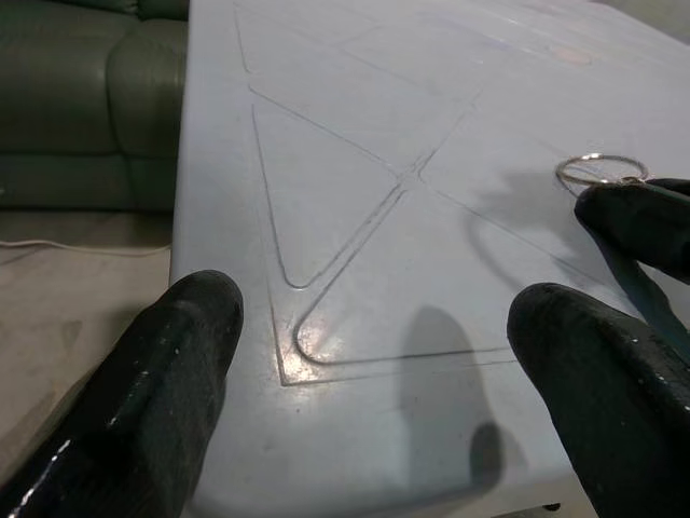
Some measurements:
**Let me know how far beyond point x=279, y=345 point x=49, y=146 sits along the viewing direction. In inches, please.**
around 29.0 inches

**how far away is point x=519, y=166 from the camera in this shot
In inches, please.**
around 9.3 inches

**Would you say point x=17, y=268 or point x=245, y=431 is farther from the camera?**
point x=17, y=268

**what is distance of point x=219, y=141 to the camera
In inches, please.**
around 7.5 inches

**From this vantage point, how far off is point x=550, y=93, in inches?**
around 13.9 inches

